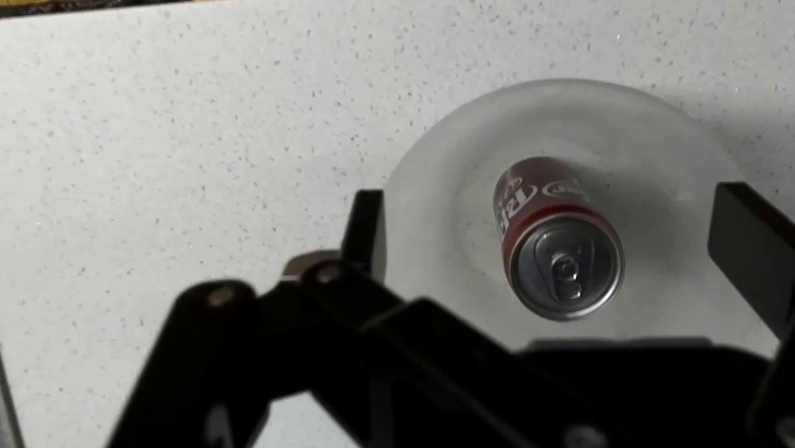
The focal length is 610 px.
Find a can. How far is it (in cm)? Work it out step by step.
Pixel: (564, 259)
Endpoints: (505, 271), (594, 209)
Size in pixels = √((594 - 505)² + (271 - 209)²) = 108 px
Physical size ≈ 4.7 cm
Depth = focal length × physical size / size in pixels = 610 × 4.7 / 108 = 26.5 cm
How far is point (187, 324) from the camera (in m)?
0.098
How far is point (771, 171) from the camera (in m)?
0.377
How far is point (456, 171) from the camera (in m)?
0.357
